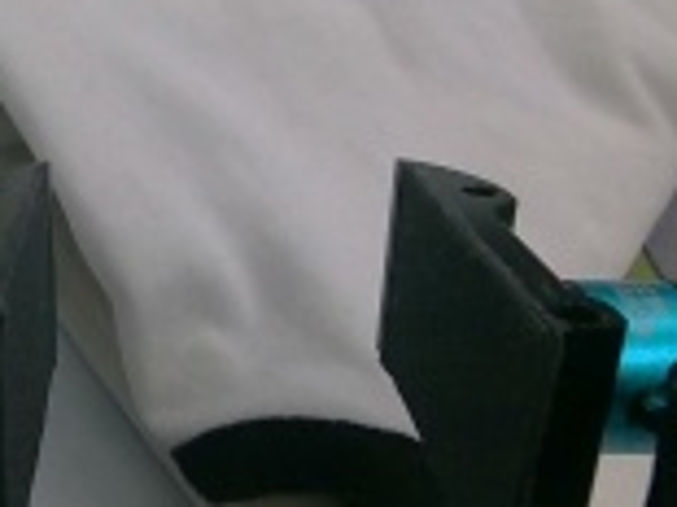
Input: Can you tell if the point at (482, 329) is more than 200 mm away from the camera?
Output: No.
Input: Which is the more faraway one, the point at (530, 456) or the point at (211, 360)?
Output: The point at (211, 360).
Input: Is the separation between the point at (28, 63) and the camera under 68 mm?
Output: No.
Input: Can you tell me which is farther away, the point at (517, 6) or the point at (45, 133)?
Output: The point at (517, 6).
